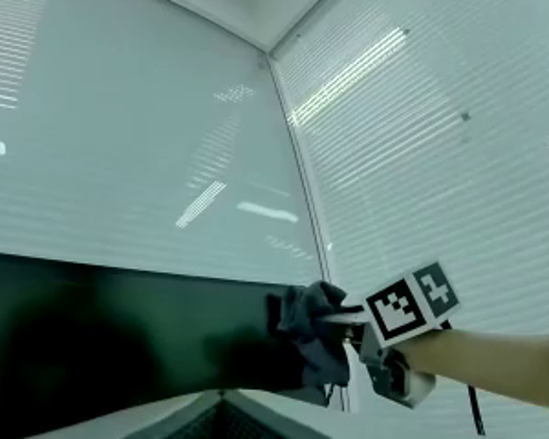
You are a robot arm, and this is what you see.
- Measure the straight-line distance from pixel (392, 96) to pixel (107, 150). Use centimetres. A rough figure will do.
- Pixel (392, 96) and pixel (107, 150) sit about 79 centimetres from each other.
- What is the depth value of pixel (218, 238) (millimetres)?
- The estimated depth of pixel (218, 238) from the camera is 616 millimetres.
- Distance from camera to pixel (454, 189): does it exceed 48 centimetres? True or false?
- true
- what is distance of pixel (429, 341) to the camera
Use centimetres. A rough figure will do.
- The camera sees pixel (429, 341) at a depth of 27 centimetres.
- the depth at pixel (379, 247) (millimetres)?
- Looking through the camera, pixel (379, 247) is about 747 millimetres away.
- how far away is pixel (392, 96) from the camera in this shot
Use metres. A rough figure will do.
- Looking through the camera, pixel (392, 96) is about 0.80 metres away.
